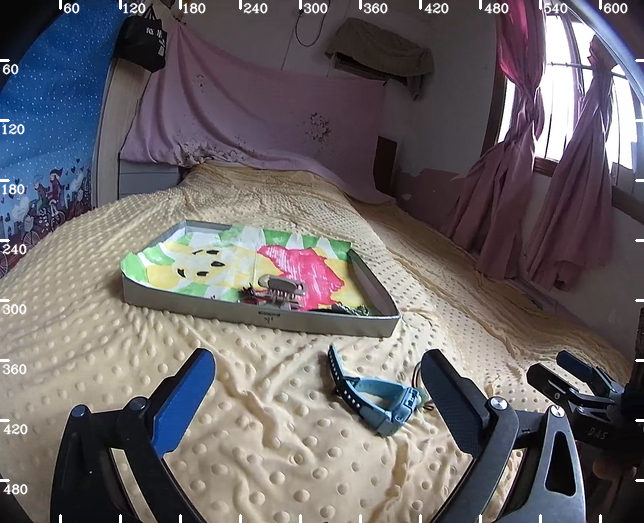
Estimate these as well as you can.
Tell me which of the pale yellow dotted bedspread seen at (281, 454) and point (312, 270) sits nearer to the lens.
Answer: The pale yellow dotted bedspread seen at (281, 454)
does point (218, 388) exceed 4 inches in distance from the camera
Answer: Yes
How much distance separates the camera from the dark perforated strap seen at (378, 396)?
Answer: 8.5 inches
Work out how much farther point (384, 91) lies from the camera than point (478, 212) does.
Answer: 21.8 inches
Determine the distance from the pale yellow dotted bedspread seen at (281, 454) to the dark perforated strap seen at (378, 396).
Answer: 4.3 inches
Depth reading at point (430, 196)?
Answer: 55.0 inches
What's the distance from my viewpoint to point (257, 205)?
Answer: 29.5 inches
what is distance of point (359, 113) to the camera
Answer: 59.6 inches
